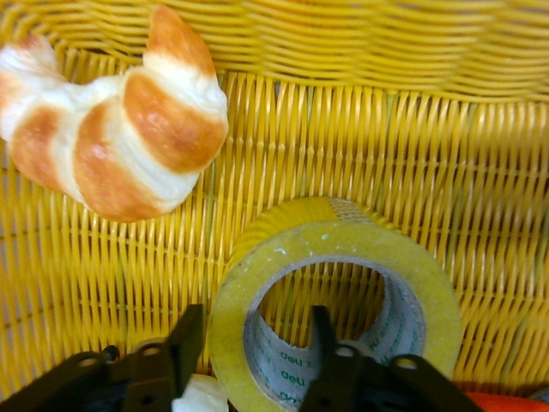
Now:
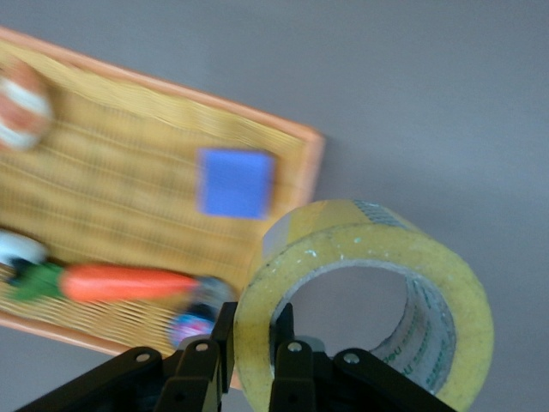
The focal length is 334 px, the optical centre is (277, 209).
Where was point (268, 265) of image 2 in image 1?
moved
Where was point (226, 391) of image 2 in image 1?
on the gripper
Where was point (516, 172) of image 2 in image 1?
out of view
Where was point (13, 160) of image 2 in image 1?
[153, 234]
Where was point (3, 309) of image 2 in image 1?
out of view
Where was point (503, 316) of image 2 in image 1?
out of view
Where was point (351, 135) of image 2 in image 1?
out of view
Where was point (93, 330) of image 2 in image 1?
out of view
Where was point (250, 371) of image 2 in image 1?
moved
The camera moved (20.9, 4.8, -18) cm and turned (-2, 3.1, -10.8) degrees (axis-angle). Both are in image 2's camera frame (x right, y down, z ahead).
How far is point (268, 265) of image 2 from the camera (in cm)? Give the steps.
In image 1: it moved, so can't triangulate
Depth by eye: about 12.9 cm
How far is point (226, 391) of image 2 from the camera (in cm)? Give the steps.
In image 1: it moves with the camera, so can't triangulate
Depth by eye: about 13.0 cm
